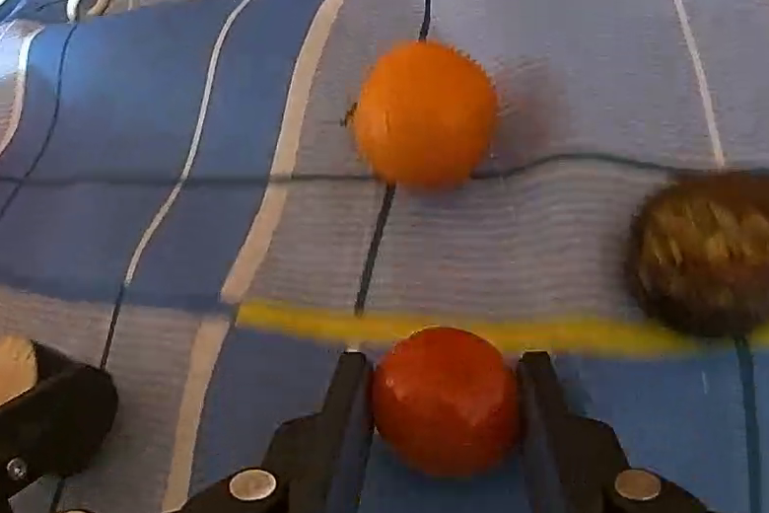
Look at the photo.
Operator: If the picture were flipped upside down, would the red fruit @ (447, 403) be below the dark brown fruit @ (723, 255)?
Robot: no
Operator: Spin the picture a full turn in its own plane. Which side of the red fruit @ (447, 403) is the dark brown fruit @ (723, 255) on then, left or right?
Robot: right
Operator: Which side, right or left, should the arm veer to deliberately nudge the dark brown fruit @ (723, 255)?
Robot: right
